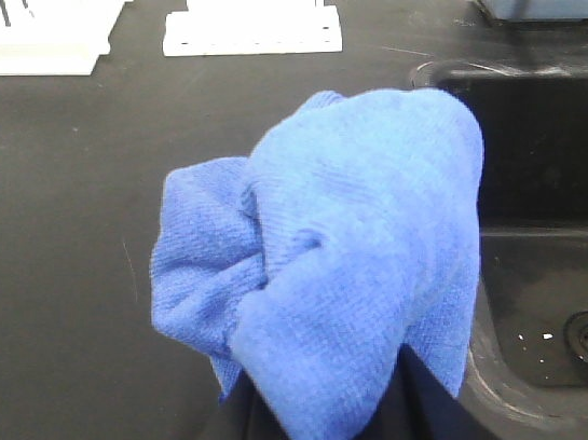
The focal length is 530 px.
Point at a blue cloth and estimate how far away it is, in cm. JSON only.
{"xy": [314, 253], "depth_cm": 9.9}
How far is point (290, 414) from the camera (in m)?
0.088
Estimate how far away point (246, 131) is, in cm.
56.6
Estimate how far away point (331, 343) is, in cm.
9.4
